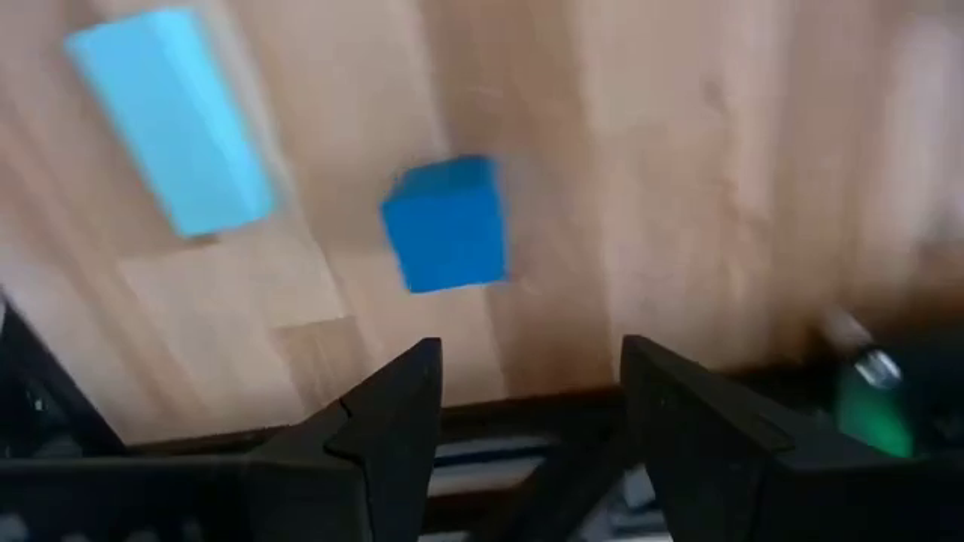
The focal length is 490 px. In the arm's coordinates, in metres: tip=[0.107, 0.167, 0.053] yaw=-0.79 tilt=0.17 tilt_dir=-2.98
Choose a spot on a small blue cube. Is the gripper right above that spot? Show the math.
Small blue cube: at (440, 208)
Spot straight below the gripper: (541, 230)
Gap right in the picture ≈ -0.028 m
Gap up in the picture ≈ 0.020 m
Picture right, in the arm's axes = (cos(yaw), sin(yaw)) = (cos(-0.79), sin(-0.79)) = (0.704, -0.710)
Picture up, in the arm's axes = (-sin(yaw), cos(yaw)) = (0.710, 0.704)
Move = gap right × picture right + gap up × picture up = -0.028 × (0.704, -0.710) + 0.020 × (0.710, 0.704) = (-0.006, 0.034) m
New position = tip + move = (0.107, 0.167) + (-0.006, 0.034) = (0.101, 0.201) m
Distance to move = √((-0.006)² + 0.034²) = 0.035 m
Lined up (within 0.02 m)? 0.035 ≥ 0.02, so no
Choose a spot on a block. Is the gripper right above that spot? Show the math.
Block: at (142, 57)
Spot straight below the gripper: (541, 230)
Gap right in the picture ≈ -0.111 m
Gap up in the picture ≈ 0.057 m
Picture right, in the arm's axes = (cos(yaw), sin(yaw)) = (cos(-0.79), sin(-0.79)) = (0.704, -0.710)
Picture up, in the arm's axes = (-sin(yaw), cos(yaw)) = (0.710, 0.704)
Move = gap right × picture right + gap up × picture up = -0.111 × (0.704, -0.710) + 0.057 × (0.710, 0.704) = (-0.038, 0.119) m
New position = tip + move = (0.107, 0.167) + (-0.038, 0.119) = (0.069, 0.286) m
Distance to move = √((-0.038)² + 0.119²) = 0.125 m
Lined up (within 0.02 m)? 0.125 ≥ 0.02, so no
